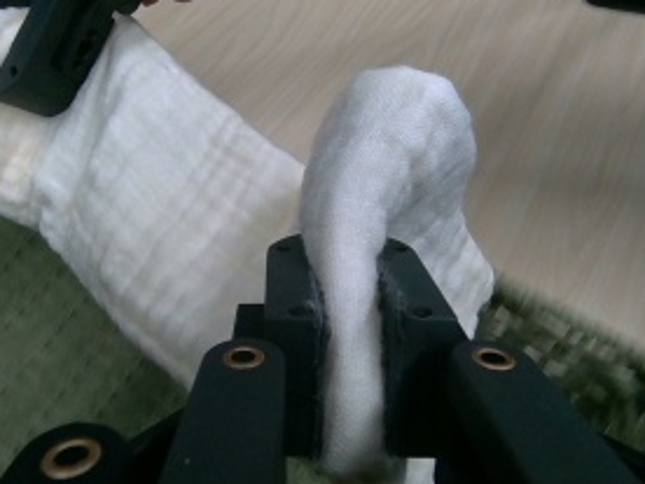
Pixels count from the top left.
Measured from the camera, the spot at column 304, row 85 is 40 cm away.
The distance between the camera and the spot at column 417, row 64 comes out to 43 cm.
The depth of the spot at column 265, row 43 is 43 cm.
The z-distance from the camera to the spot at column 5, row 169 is 15 cm.
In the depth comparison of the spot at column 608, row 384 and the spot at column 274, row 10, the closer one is the spot at column 608, row 384.
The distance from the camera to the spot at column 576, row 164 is 39 cm.
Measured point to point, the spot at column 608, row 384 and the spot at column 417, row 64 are 32 cm apart.
